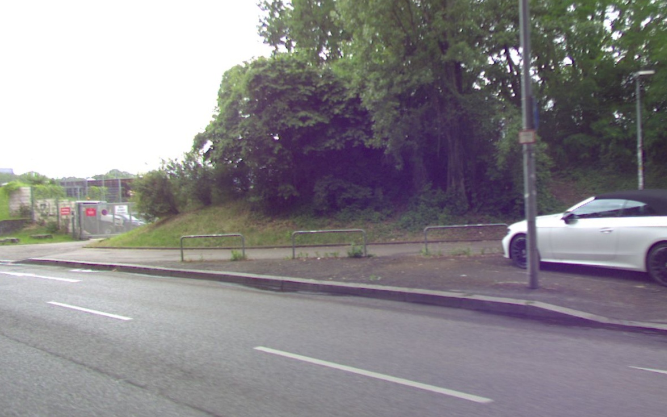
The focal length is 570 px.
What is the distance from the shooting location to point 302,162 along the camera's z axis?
838 inches

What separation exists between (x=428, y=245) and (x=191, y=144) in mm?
10341

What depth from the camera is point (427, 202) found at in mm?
18572

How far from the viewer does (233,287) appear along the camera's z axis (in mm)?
12259

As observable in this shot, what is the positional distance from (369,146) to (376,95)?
2.91 metres

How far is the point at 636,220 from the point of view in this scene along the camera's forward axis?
8.67 meters

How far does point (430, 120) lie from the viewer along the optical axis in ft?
61.3

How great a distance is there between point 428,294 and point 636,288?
3.16 m

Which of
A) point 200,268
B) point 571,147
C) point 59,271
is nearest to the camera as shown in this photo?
point 200,268

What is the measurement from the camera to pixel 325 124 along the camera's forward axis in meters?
19.1

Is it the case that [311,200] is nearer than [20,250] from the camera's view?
Yes

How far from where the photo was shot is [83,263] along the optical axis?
18460 millimetres

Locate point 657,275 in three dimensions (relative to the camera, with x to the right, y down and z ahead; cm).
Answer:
(529, 107, 882)

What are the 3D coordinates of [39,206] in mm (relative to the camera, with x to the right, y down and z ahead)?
(-17396, -142, 35543)

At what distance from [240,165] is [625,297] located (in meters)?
15.8

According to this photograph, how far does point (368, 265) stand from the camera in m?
12.9

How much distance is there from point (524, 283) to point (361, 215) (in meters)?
10.9

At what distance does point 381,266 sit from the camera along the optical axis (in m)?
12.6

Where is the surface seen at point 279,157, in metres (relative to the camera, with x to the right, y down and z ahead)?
(-1.78, -1.69, 19.31)

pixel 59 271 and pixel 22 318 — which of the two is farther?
pixel 59 271

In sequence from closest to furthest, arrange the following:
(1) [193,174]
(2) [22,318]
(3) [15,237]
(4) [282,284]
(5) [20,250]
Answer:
(2) [22,318], (4) [282,284], (1) [193,174], (5) [20,250], (3) [15,237]

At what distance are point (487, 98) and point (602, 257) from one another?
9.33m

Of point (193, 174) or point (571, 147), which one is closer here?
point (571, 147)
